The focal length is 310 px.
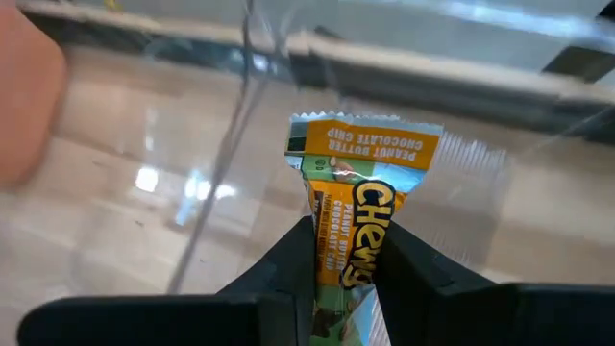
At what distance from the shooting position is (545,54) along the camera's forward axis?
0.708 ft

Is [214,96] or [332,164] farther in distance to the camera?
[214,96]

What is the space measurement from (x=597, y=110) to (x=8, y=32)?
1.448 feet

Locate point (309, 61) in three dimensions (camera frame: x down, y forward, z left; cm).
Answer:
(-8.9, 25.0, 0.2)

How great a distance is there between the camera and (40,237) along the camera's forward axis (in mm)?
278

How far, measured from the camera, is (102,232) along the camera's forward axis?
0.872 feet

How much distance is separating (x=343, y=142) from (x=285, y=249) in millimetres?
33

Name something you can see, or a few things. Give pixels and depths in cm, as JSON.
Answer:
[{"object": "granola bar", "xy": [355, 216], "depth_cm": 8.6}]

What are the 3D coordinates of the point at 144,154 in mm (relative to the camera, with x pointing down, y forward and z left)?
(-17, 272, 147)

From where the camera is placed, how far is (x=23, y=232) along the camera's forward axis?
283 millimetres

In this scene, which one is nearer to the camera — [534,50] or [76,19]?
[534,50]

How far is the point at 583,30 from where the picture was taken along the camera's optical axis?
21.4 cm

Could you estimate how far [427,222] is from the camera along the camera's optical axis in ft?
0.697

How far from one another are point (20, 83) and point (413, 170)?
34.0cm

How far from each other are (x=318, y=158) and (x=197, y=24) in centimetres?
25.0

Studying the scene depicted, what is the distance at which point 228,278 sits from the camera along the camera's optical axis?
0.235 m

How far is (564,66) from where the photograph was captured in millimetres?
210

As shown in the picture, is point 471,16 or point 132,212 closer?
point 471,16
